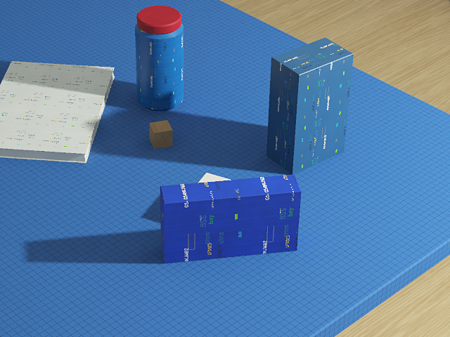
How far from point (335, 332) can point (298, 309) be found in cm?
5.1

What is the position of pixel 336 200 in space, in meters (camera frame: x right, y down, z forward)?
(0.149, 0.043, 1.496)

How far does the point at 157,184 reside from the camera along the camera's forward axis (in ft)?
4.979

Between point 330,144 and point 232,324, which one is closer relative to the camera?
point 232,324

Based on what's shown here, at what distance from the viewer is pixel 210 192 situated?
1347mm

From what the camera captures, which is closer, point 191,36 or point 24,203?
point 24,203

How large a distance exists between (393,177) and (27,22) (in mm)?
714

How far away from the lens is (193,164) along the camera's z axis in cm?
155.7

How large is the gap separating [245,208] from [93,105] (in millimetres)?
393

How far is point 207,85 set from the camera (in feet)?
5.681

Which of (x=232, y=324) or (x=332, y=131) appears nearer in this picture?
(x=232, y=324)

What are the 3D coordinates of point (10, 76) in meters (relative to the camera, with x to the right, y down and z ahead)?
(-0.328, -0.141, 1.709)

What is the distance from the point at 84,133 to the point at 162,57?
0.157 m

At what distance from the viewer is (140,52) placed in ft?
5.306

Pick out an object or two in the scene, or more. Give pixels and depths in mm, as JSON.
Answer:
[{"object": "block", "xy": [160, 134], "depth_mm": 1576}]

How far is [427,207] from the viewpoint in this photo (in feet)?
4.879

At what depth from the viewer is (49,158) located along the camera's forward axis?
1557mm

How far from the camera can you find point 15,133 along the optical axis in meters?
1.582
